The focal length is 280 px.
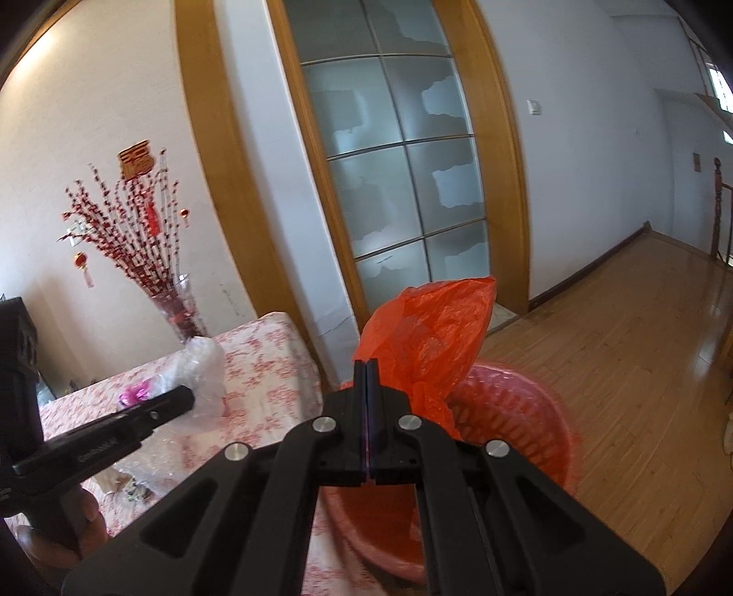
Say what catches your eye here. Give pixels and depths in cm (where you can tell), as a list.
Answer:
- pink basin (526,421): 30.4 cm
- thin orange-red plastic bag (430,330)

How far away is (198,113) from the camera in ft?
2.204

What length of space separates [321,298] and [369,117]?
0.887 m

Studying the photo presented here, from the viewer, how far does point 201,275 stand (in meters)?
0.903

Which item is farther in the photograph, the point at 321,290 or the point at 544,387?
the point at 321,290

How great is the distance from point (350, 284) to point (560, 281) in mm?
1498

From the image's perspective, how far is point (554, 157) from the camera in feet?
4.011

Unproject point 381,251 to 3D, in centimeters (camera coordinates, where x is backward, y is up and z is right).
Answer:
(-143.7, 24.4, 8.9)

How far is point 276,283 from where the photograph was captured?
1002 millimetres

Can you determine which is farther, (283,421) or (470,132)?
(470,132)

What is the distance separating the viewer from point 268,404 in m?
0.366

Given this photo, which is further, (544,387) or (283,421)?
(283,421)

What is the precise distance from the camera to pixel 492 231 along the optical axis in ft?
5.032

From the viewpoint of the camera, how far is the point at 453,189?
142.7 cm

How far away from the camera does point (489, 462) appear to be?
60 millimetres

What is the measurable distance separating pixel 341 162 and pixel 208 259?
28.79 inches

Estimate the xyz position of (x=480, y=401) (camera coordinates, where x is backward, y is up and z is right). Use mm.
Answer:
(-360, -146, 166)

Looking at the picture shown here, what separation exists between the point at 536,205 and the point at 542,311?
669 millimetres
